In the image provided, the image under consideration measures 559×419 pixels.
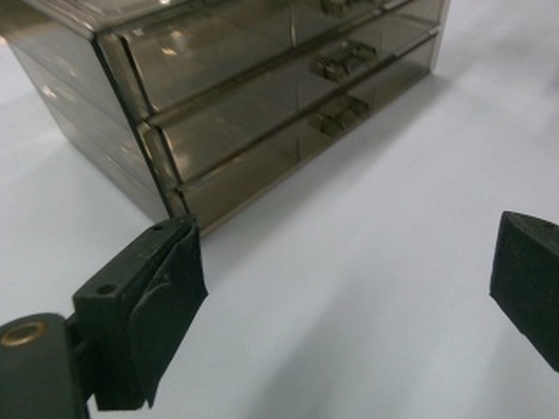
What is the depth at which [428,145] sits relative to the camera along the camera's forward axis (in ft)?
0.761

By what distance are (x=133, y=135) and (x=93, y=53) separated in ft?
0.098

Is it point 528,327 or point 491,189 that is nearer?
point 528,327

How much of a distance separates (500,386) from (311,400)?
72 millimetres

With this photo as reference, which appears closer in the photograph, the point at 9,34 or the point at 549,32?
the point at 9,34

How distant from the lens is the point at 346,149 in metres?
0.234

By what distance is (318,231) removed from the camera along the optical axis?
0.631ft

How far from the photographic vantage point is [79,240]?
0.203 meters

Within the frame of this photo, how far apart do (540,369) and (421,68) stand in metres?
0.216

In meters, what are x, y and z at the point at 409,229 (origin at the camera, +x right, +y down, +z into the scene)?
(0.067, 0.010, 0.189)

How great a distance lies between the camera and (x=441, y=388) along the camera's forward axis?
0.138m

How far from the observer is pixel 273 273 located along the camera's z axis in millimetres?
178

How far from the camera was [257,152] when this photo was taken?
193 mm

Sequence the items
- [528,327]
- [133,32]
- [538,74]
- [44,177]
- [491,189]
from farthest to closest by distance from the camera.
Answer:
[538,74], [44,177], [491,189], [133,32], [528,327]

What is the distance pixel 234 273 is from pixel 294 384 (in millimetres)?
58

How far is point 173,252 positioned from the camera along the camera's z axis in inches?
3.26

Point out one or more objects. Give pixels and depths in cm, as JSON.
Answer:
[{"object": "cabinet", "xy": [229, 96], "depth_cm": 16.4}]

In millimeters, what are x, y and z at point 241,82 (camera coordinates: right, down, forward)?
(-16, -55, 165)
